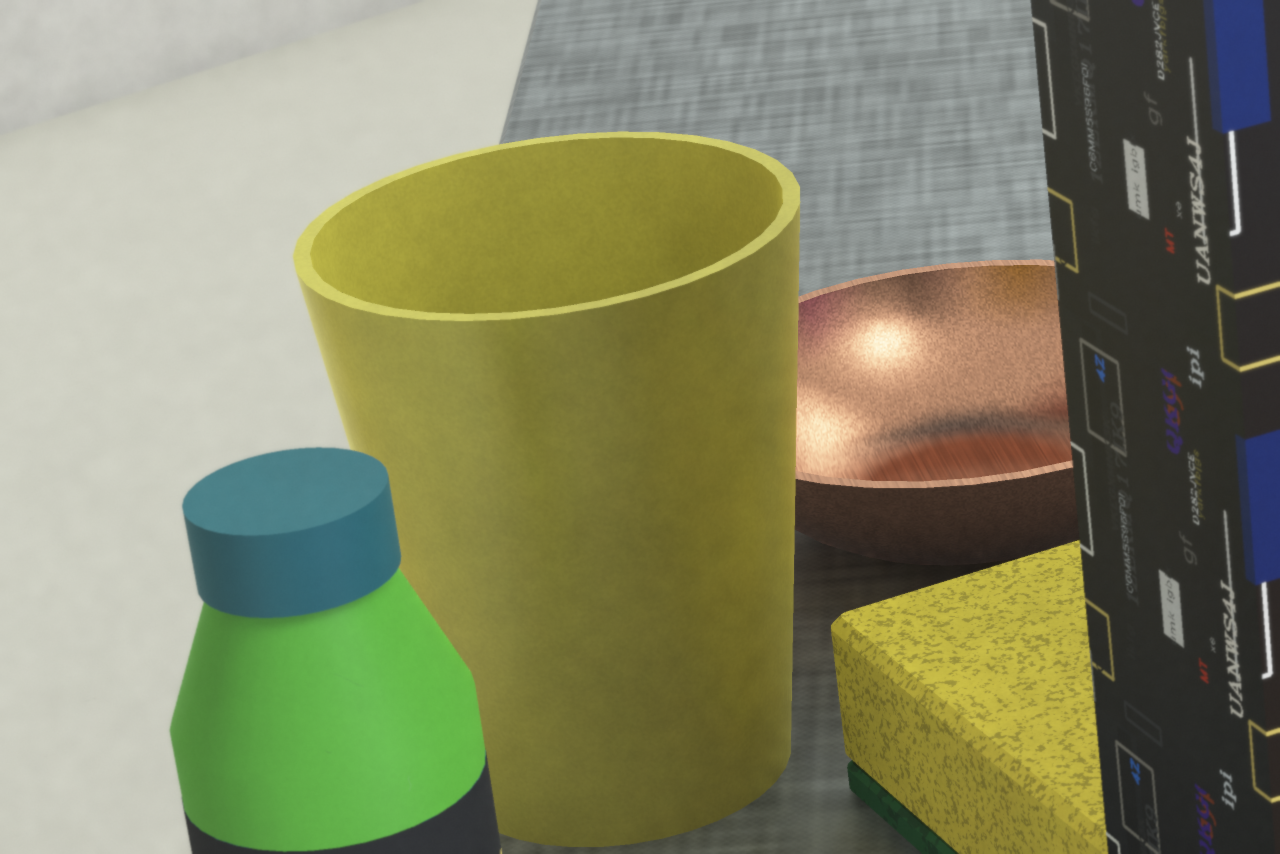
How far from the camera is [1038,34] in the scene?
58.0cm

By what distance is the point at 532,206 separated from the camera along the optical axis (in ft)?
2.506

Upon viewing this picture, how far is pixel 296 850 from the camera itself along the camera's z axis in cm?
60.5

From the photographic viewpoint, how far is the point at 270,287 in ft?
11.294

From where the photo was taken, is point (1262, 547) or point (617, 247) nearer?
point (1262, 547)

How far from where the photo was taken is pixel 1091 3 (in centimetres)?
56.2

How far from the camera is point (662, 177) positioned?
29.81 inches

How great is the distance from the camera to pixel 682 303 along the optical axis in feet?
2.262

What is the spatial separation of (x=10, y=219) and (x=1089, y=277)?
3.154 m

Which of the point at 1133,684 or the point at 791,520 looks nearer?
the point at 1133,684

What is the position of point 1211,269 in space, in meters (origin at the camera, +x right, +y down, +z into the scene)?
(0.075, -0.021, 0.550)

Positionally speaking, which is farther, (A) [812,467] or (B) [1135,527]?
(A) [812,467]

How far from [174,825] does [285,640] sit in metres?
2.027

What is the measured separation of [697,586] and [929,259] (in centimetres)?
27.3

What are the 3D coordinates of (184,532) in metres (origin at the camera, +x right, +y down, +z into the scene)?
(-0.325, 0.075, 3.010)

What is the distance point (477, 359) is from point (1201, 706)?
154 mm

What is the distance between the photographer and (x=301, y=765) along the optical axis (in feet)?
1.969
